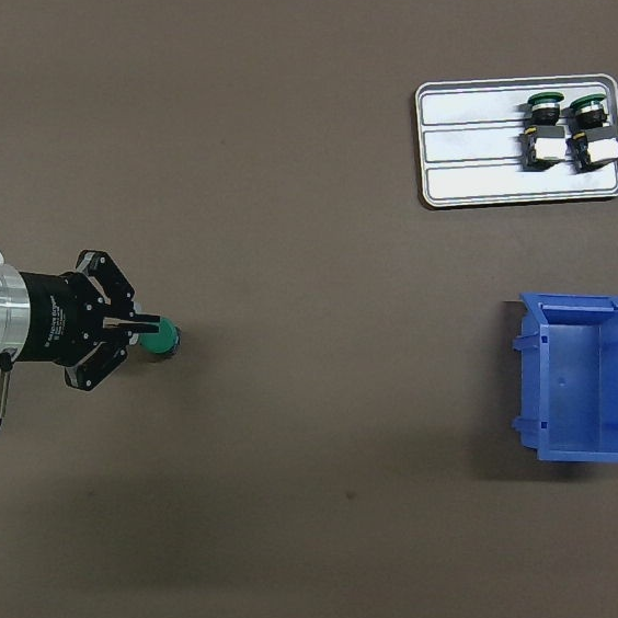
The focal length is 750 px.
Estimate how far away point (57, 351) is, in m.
0.627
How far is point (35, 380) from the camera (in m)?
0.849
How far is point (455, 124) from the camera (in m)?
0.875
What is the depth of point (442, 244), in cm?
86.0
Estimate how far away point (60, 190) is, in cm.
87.1
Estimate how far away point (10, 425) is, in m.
0.842
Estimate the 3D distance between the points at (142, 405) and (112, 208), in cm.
23.0
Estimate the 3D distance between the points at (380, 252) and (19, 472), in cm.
47.8
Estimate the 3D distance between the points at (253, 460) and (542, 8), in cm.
62.9
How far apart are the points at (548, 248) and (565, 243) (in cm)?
2.3
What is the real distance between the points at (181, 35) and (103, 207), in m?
0.226
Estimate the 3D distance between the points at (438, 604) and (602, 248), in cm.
44.5
